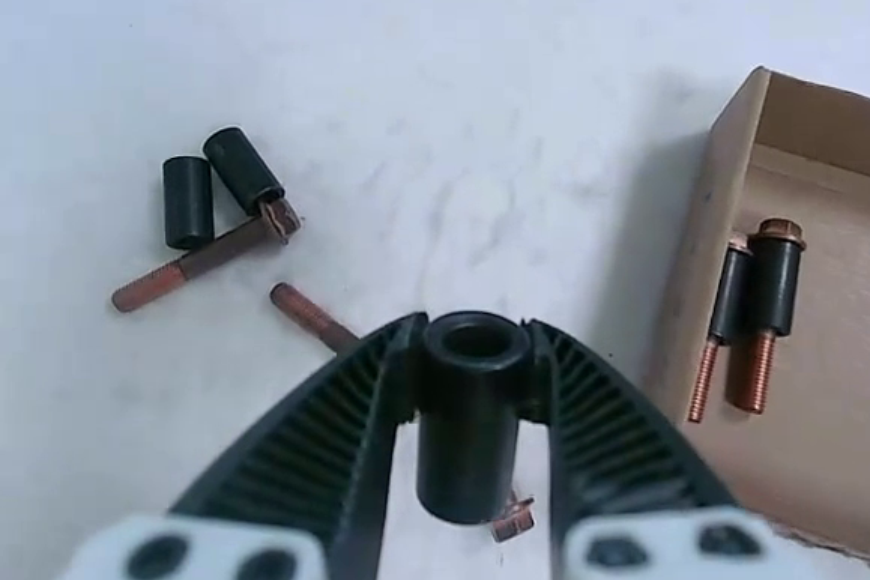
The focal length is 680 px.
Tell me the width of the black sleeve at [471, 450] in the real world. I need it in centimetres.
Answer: 1.8 centimetres
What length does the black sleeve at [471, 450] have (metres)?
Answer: 0.041 metres
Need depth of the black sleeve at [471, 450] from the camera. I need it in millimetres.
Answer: 123 millimetres
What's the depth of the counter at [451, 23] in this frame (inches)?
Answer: 11.9 inches
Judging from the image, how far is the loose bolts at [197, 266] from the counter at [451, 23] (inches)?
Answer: 5.8 inches
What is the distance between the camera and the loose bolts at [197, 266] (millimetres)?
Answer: 261 millimetres
